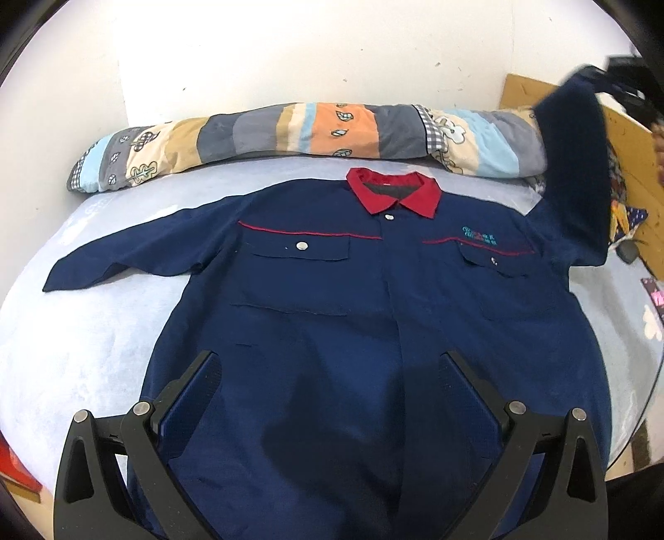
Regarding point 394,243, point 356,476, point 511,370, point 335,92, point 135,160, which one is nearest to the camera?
point 356,476

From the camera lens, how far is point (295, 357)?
8.81 inches

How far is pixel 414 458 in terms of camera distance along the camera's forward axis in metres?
0.154

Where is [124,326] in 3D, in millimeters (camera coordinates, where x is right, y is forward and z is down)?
(-264, 244, 61)

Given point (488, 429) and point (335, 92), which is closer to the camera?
point (488, 429)

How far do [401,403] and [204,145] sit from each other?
71.2 cm

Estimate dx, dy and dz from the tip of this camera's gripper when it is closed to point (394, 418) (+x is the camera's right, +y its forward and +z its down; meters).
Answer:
(0.052, 0.051, 0.079)

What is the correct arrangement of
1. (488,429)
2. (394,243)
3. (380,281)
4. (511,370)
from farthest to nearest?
(394,243) > (380,281) > (511,370) > (488,429)

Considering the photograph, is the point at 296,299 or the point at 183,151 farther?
the point at 183,151

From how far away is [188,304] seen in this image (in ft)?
0.821

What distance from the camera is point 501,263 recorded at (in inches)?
12.47

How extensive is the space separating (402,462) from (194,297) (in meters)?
0.263

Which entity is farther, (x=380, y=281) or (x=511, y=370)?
(x=380, y=281)

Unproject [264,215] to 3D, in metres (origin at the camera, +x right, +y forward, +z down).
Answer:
(-0.101, 0.372, -0.096)

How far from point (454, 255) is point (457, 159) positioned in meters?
0.396

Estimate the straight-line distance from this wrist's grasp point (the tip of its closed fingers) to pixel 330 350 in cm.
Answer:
10.3

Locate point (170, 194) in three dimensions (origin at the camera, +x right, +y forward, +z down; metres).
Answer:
(-0.391, 0.512, -0.206)

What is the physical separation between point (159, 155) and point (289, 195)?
0.495m

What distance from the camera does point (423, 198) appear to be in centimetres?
41.6

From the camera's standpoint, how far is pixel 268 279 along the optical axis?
292 millimetres

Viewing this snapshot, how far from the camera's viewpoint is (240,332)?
24.1 centimetres

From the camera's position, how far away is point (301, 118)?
0.562 meters

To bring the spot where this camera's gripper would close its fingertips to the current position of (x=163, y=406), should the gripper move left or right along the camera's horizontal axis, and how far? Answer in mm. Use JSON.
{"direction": "left", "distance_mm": 57}

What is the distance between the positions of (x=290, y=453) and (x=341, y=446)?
40 mm

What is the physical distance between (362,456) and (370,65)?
1.255 meters

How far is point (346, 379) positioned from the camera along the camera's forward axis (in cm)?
20.8

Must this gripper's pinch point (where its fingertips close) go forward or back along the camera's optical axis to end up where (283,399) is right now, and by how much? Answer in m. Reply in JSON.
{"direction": "forward", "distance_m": 0.063}
